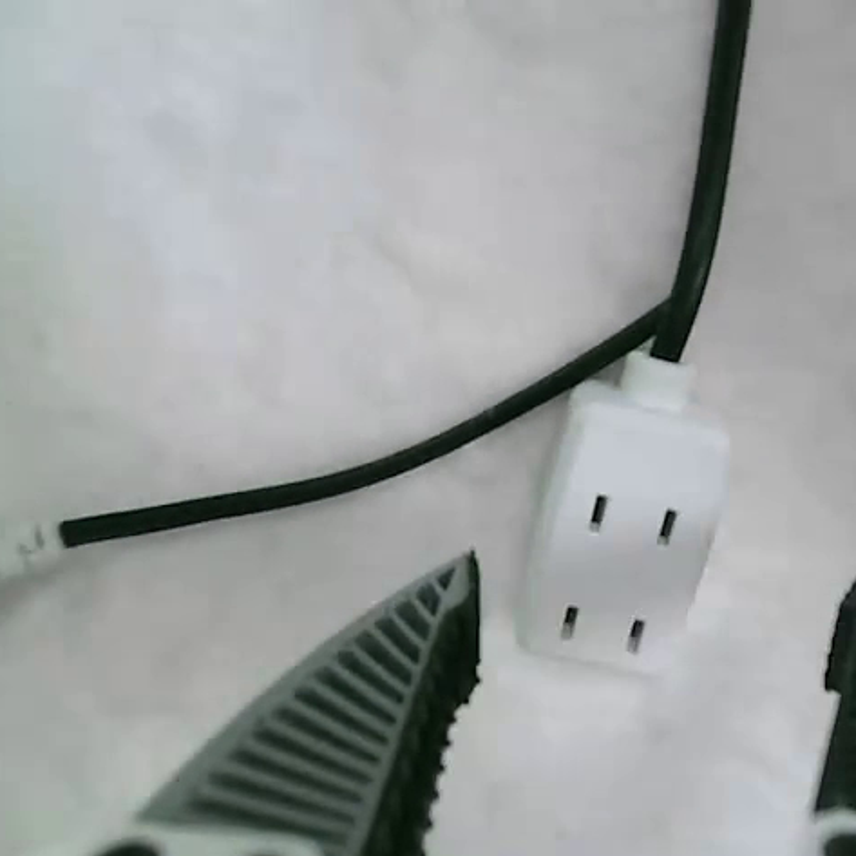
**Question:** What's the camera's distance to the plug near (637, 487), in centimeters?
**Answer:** 14.4 centimetres.

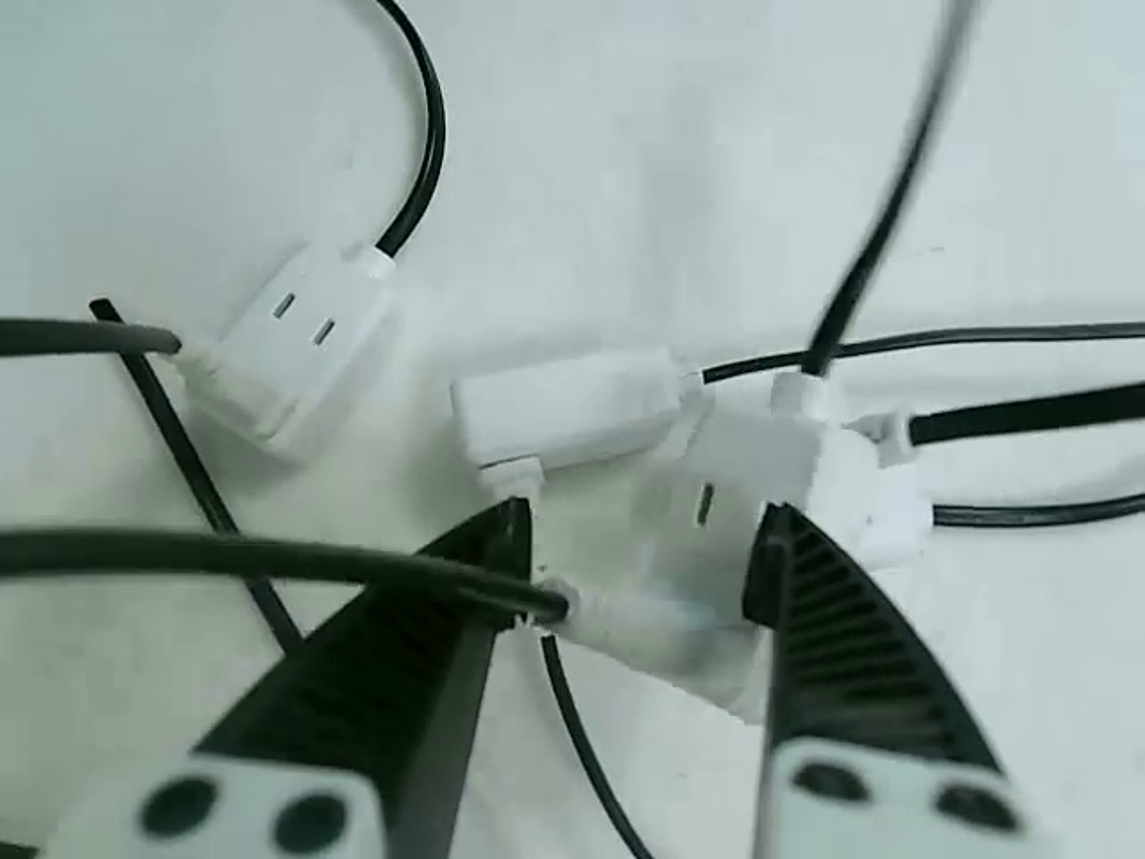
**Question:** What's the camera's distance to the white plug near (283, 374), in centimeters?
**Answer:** 18.8 centimetres.

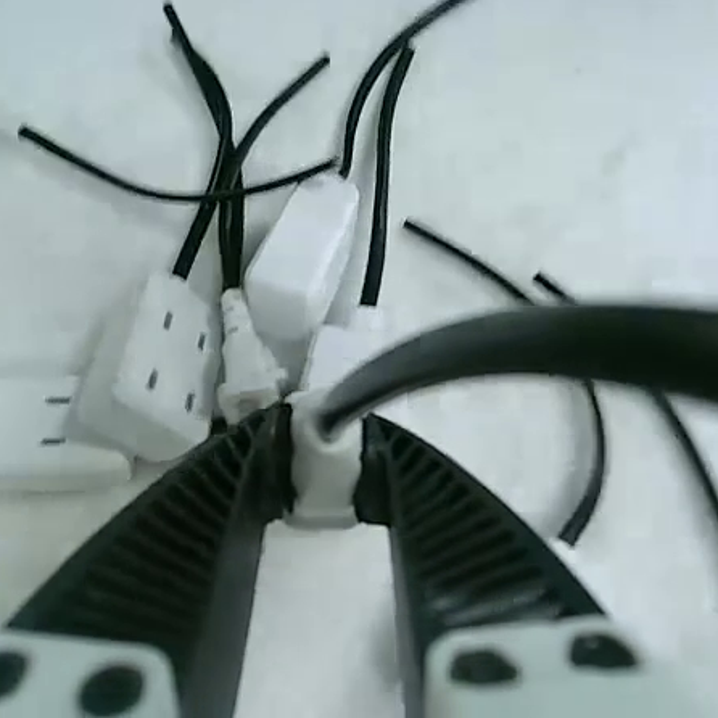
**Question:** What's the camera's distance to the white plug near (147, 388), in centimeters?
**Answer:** 19.7 centimetres.

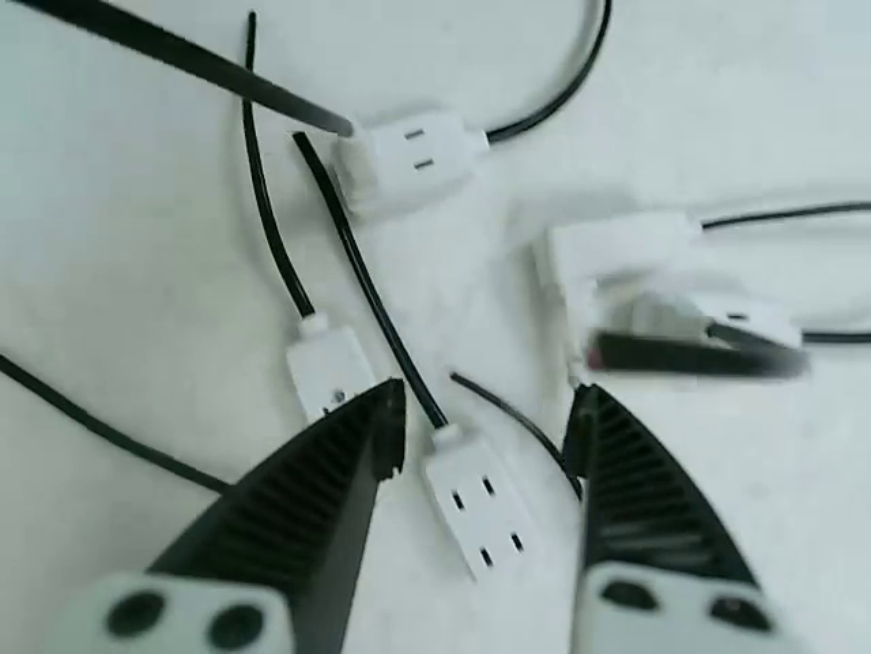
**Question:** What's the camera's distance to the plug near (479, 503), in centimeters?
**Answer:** 21.8 centimetres.

